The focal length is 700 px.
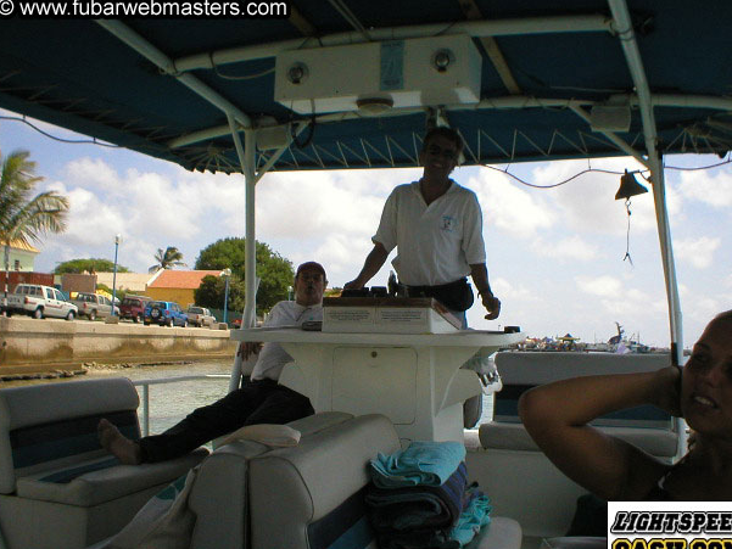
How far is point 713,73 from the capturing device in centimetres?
416

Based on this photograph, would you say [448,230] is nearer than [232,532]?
No

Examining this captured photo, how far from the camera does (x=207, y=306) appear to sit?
50.3 metres

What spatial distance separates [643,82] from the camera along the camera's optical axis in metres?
4.13

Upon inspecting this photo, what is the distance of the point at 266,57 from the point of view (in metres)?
4.35

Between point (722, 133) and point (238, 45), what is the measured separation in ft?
11.1

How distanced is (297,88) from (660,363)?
2.78 meters

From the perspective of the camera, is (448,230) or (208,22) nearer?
(448,230)

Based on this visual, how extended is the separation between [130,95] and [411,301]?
3170mm

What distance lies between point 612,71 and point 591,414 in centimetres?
354

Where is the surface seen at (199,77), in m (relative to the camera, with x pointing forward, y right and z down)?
(4.62, -1.10, -1.30)

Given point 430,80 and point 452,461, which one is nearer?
point 452,461

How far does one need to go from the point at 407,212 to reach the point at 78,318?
35977 mm

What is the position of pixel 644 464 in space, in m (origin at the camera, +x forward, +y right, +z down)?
(1.39, 0.55, 0.38)

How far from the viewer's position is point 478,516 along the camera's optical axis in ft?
6.97

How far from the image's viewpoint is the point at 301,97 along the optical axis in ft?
13.9

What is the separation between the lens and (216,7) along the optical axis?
3.73 metres

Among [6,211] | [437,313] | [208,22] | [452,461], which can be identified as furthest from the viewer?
[6,211]

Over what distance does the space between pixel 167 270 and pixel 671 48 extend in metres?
62.5

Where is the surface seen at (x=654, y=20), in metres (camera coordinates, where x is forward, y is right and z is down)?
(3.64, 1.49, -1.32)

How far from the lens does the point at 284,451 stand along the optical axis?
157 centimetres

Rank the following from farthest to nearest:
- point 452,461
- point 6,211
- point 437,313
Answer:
point 6,211
point 437,313
point 452,461

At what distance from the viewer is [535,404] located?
1.37 m
